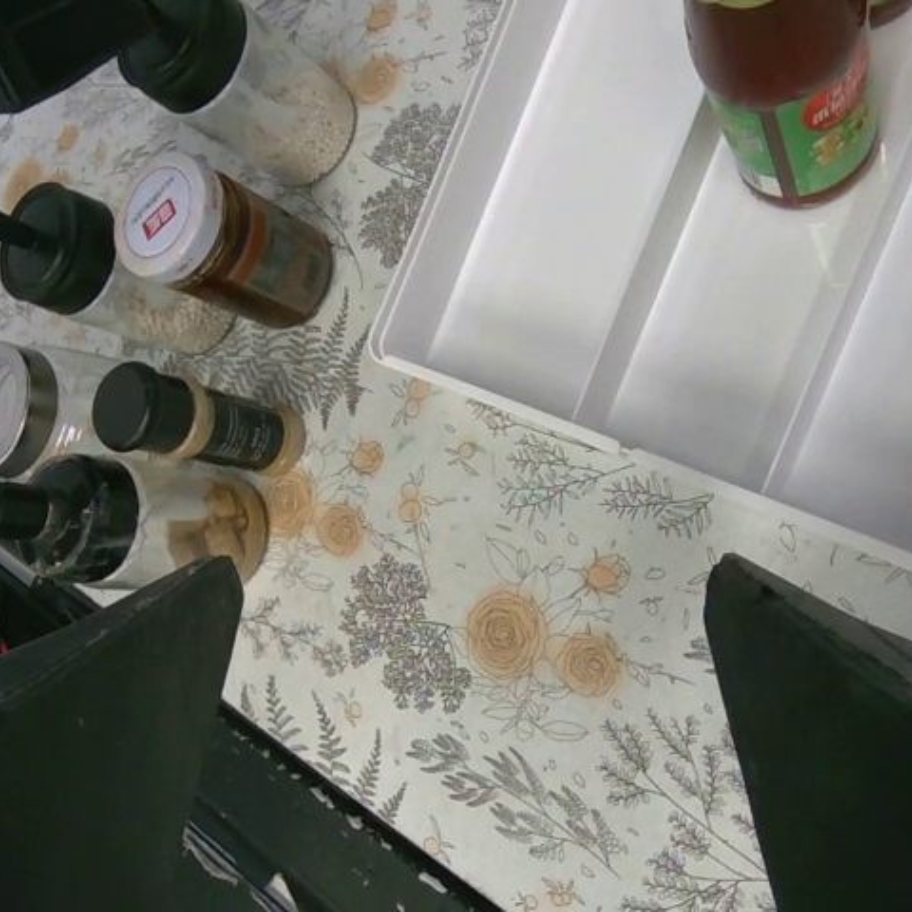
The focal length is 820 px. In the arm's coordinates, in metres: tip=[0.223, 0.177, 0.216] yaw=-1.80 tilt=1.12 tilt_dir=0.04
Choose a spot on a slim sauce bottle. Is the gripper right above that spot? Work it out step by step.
Slim sauce bottle: pixel (776, 48)
Going straight down, the gripper lands at: (726, 589)
Offset right in the picture ≈ 0.048 m
Offset up in the picture ≈ 0.151 m
Picture right, in the arm's axes = (cos(yaw), sin(yaw)) = (cos(-1.80), sin(-1.80)) = (-0.227, -0.974)
Picture up, in the arm's axes = (-sin(yaw), cos(yaw)) = (0.974, -0.227)
Move = offset right * picture right + offset up * picture up = 0.048 * (-0.227, -0.974) + 0.151 * (0.974, -0.227) = (0.136, -0.081) m
Target = tip + move = (0.223, 0.177) + (0.136, -0.081) = (0.359, 0.096) m
Length of the move = sqrt(0.136^2 + (-0.081)^2) = 0.158 m
Lined up (within 0.02 m)? 0.158 >= 0.02, so no
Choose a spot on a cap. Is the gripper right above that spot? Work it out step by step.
Cap: pixel (143, 409)
Going straight down, the gripper lands at: (726, 589)
Offset right in the picture ≈ -0.220 m
Offset up in the picture ≈ 0.079 m
Picture right, in the arm's axes = (cos(yaw), sin(yaw)) = (cos(-1.80), sin(-1.80)) = (-0.227, -0.974)
Picture up, in the arm's axes = (-sin(yaw), cos(yaw)) = (0.974, -0.227)
Move = offset right * picture right + offset up * picture up = -0.220 * (-0.227, -0.974) + 0.079 * (0.974, -0.227) = (0.127, 0.196) m
Target = tip + move = (0.223, 0.177) + (0.127, 0.196) = (0.350, 0.373) m
Length of the move = sqrt(0.127^2 + 0.196^2) = 0.234 m
Lined up (within 0.02 m)? 0.234 >= 0.02, so no
